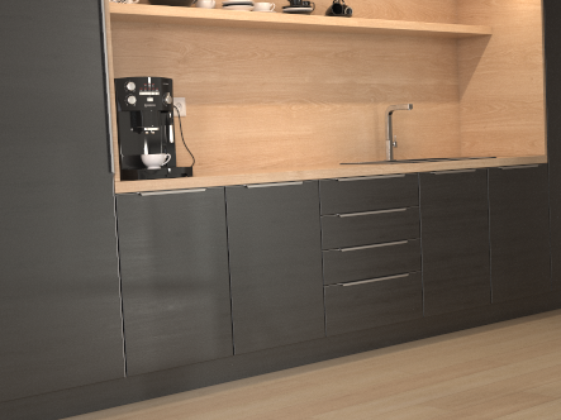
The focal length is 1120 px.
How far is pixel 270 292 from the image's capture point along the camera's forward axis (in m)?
4.70

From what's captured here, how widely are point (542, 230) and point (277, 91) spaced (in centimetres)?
160

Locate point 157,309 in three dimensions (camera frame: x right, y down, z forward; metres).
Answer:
(-0.47, 0.38, 4.35)

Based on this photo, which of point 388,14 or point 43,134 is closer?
point 43,134

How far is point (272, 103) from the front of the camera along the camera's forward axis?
545 centimetres

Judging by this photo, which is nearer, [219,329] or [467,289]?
[219,329]

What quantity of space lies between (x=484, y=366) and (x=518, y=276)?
120 centimetres

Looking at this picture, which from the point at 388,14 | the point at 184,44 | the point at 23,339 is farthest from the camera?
the point at 388,14

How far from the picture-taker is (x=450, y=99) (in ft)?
20.5

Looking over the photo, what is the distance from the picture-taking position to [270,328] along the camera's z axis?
470cm

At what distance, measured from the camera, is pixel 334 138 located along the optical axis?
5.71 meters

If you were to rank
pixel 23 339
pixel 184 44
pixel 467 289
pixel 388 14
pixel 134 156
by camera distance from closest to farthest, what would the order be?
pixel 23 339 → pixel 134 156 → pixel 184 44 → pixel 467 289 → pixel 388 14

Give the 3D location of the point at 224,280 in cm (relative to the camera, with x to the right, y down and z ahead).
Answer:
(-22, 28, 455)

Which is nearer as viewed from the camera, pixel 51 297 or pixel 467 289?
pixel 51 297

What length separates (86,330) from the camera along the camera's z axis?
4.16 meters

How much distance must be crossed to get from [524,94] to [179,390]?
2.61 metres

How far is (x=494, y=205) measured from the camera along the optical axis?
5604mm

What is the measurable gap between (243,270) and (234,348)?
321 millimetres

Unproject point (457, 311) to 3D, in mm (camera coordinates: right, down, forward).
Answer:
(880, 506, 5516)

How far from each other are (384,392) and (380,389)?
0.23ft

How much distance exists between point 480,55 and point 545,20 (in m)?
0.45

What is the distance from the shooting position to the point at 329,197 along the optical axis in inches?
193

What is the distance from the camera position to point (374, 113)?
231 inches
